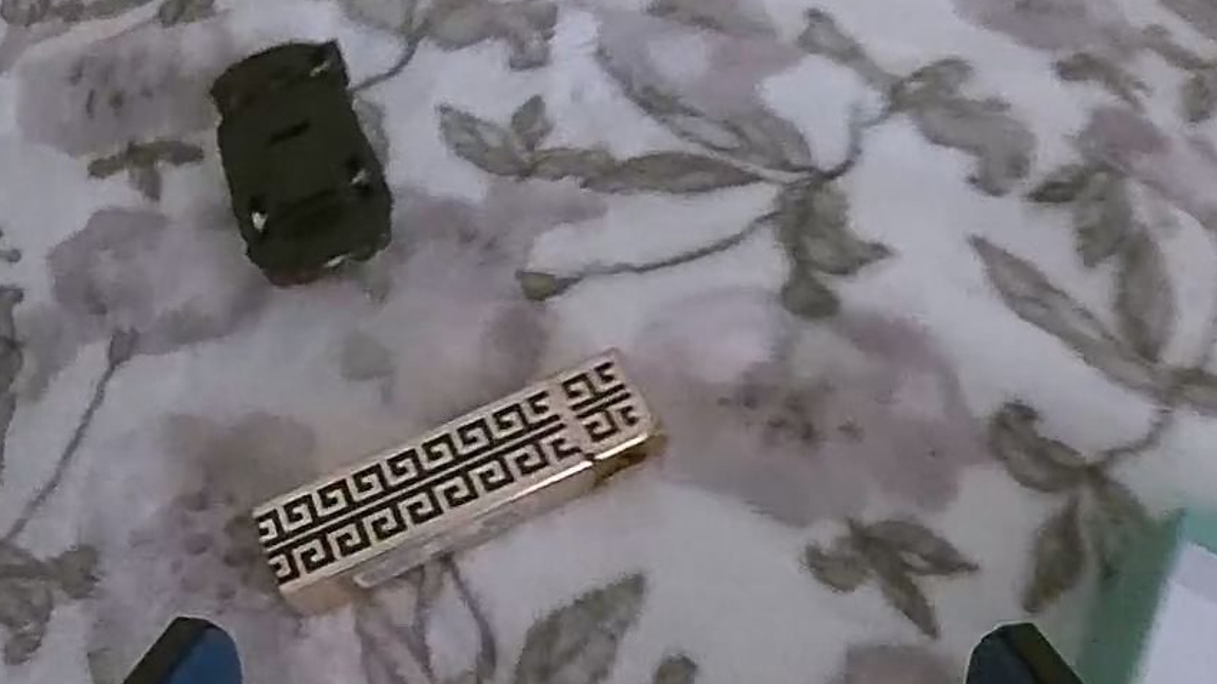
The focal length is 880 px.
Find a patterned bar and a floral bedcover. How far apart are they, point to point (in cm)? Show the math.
Patterned bar: pixel (551, 442), depth ≈ 16.5 cm
Floral bedcover: pixel (981, 235), depth ≈ 20.3 cm
Gap across the image ≈ 11.4 cm
Depth gap = 20.3 − 16.5 = 3.8 cm
Total distance = √(gap across the image² + depth gap²) = √(11.4² + 3.8²) = 12.0 cm
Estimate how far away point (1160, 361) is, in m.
0.189
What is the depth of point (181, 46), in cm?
22.4
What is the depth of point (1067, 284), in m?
0.198
